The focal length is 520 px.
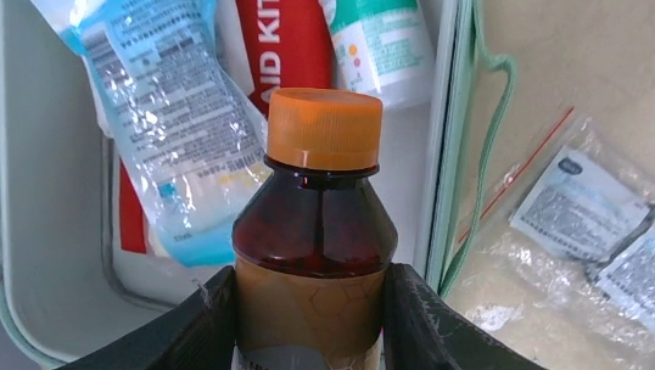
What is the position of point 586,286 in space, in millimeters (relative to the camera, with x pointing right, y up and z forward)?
(133, -52, 262)

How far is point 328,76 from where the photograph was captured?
0.895ft

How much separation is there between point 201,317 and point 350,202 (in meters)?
0.042

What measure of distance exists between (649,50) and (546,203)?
86 millimetres

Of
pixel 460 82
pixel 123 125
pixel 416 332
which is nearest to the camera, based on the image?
pixel 416 332

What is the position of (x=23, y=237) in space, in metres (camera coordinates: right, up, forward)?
(-0.159, -0.028, 0.279)

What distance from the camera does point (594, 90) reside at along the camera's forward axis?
0.249 metres

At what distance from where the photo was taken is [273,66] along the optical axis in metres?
0.277

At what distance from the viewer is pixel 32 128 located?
274 millimetres

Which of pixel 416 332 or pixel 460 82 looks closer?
pixel 416 332

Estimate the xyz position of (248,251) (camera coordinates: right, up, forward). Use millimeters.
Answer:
(-19, -16, 125)

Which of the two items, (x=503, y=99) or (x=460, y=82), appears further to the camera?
(x=503, y=99)

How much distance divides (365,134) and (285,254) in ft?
0.111

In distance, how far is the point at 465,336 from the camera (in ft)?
0.312

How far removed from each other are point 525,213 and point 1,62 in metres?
0.269

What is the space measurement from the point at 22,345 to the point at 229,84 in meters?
0.177

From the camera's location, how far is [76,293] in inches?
12.38

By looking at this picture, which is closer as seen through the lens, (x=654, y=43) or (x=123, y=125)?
(x=654, y=43)

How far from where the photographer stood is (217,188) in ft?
0.903

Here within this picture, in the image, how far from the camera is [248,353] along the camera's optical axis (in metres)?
0.131

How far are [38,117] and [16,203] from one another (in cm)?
4.6

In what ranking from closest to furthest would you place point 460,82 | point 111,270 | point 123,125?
point 460,82
point 123,125
point 111,270

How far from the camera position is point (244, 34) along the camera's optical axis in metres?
0.277
